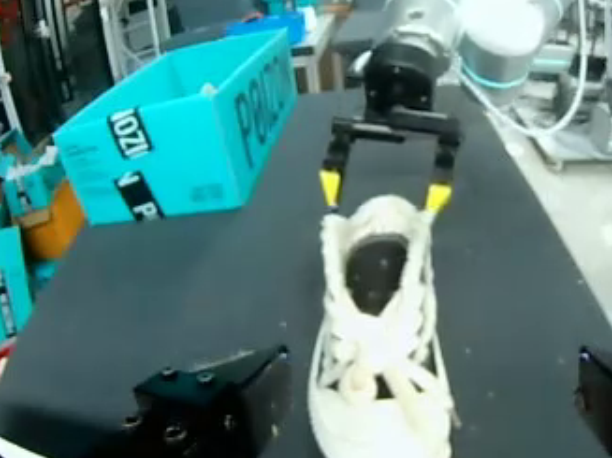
What's the depth of the point at [268, 118] in this frame?
Answer:
62.3 cm.
Which is closest to the camera between the point at [158, 10] and the point at [502, 344]?
Answer:
The point at [502, 344].
In this picture, how far from the camera is the point at [515, 139]?
Answer:
196.6 cm.
What's the camera depth reading for the point at [397, 83]?
Answer:
34.9 cm.
Say whether the point at [137, 350] is located less than 80 cm from the camera that shot this. Reply YES or NO.
Answer:
YES.
